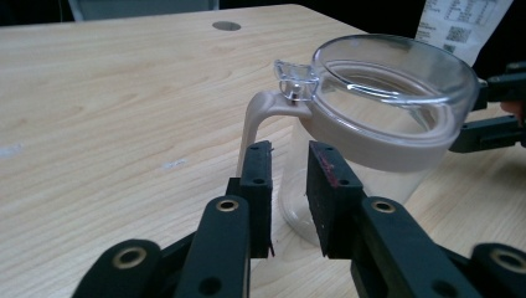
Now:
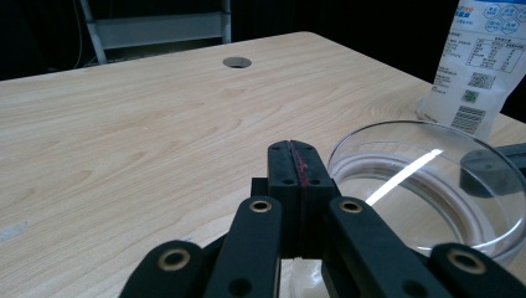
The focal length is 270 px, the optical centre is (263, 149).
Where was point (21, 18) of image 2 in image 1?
out of view
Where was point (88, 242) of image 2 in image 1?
[83, 162]
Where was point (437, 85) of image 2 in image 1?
[418, 39]
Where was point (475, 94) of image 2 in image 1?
[452, 48]
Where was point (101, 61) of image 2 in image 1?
hidden
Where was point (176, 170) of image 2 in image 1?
[168, 109]
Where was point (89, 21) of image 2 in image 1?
out of view
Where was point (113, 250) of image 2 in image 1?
[108, 169]
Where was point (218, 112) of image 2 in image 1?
[209, 65]
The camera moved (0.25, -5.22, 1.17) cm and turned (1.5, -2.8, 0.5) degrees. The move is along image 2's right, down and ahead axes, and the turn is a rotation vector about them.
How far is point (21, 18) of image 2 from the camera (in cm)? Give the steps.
Same point in image 1: out of view, so can't triangulate
Depth ~ 111.3 cm
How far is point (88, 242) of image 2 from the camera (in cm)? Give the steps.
Same point in image 1: (83, 162)
Lens distortion: small
With the camera's turn undone = (83, 162) rotated by (-1.5, 2.8, -0.5) degrees = (101, 170)
Shift in y = 170 - 242 = -72 px
Pixels from centre = 170 - 149 = 21 px
Depth = (focal length * move down - pixels from centre * move ahead) / shift = (270 * (-5.22) - 21 * 1.17) / (-72) = (-1409.4 - 24.57) / (-72) = -1433.97 / (-72) = 19.9 cm
